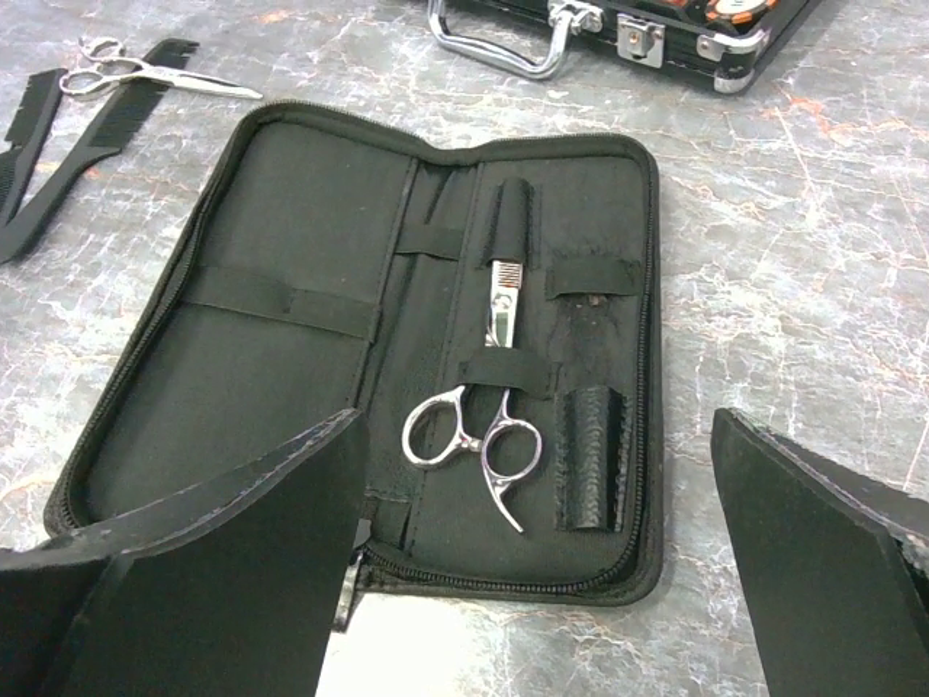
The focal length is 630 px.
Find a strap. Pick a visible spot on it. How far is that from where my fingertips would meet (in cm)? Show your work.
Where the fingertips would meet: pixel (540, 423), depth ≈ 14.9 cm
Strap: pixel (230, 289), depth ≈ 26.0 cm
Forward = object depth − fingertip depth = 26.0 − 14.9 = 11.1 cm
Right of the fingertips ≈ -13.0 cm
Down from the fingertips ≈ -4.3 cm
Straight-line distance = √(forward² + right² + down²) = √(11.1² + (-13.0)² + (-4.3)²) = 17.6 cm
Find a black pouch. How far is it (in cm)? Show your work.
Position in the image: (315, 315)
Edge pixels: (138, 326), (660, 380)
Size in pixels = √((660 − 138)² + (380 − 326)²) = 525 px
True size ≈ 20.6 cm
Distance = focal length × true size ÷ size in pixels = 630 × 20.6 ÷ 525 = 24.7 cm
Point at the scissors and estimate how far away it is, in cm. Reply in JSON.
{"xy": [115, 68], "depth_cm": 42.7}
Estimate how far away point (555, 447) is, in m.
0.236
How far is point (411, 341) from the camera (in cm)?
27.0
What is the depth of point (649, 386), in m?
0.243
